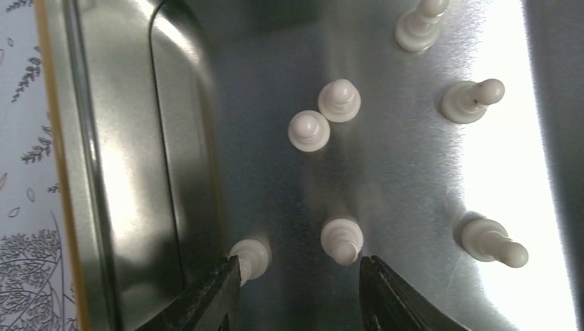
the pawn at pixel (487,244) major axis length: 2cm
